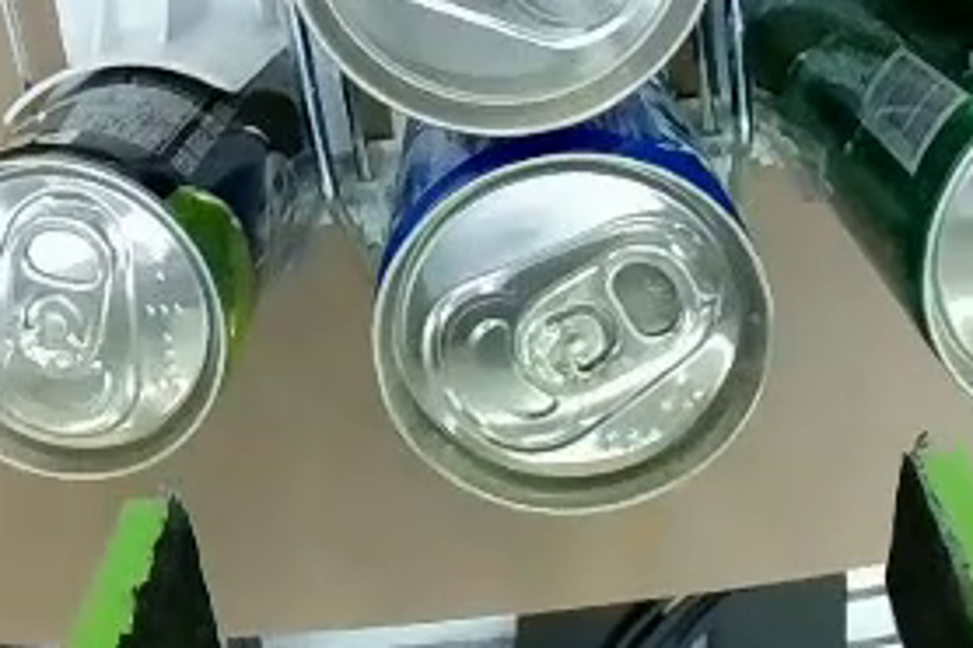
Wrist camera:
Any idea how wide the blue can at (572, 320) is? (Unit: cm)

Probably around 5.0 centimetres.

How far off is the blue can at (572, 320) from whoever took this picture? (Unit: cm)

It's 16.1 centimetres away.

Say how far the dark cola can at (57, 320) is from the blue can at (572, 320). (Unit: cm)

Approximately 7.6 centimetres.

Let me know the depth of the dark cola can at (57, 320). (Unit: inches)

I'd say 7.0 inches.

